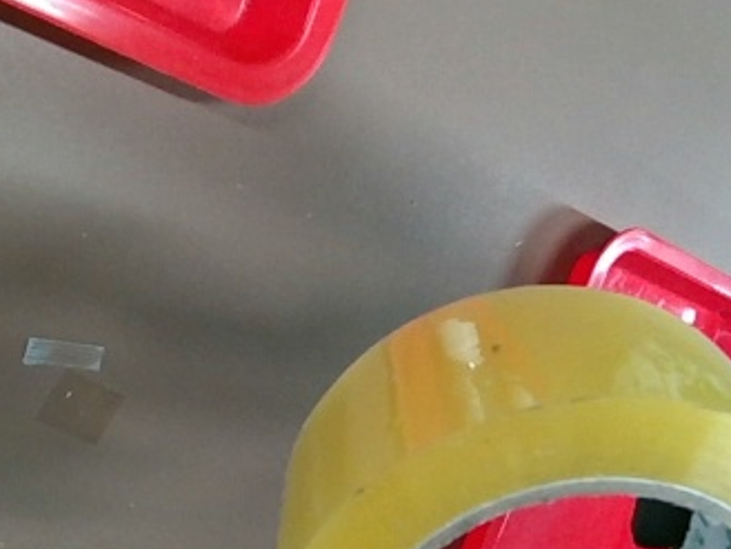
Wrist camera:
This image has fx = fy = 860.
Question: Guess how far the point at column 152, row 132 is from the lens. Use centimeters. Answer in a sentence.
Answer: Relative to the camera, the point at column 152, row 132 sits at a depth of 33.7 centimeters.

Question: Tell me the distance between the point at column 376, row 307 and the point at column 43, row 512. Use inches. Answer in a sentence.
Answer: The vector from the point at column 376, row 307 to the point at column 43, row 512 has a length of 7.3 inches.

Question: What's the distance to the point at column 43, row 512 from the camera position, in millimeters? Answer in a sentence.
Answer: The range from the camera to the point at column 43, row 512 is 352 millimeters.

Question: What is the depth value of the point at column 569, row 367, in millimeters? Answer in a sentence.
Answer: The z-distance from the camera to the point at column 569, row 367 is 138 millimeters.

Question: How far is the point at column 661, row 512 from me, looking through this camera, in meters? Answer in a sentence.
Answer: The range from the camera to the point at column 661, row 512 is 0.213 meters.

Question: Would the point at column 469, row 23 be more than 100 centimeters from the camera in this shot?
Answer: no

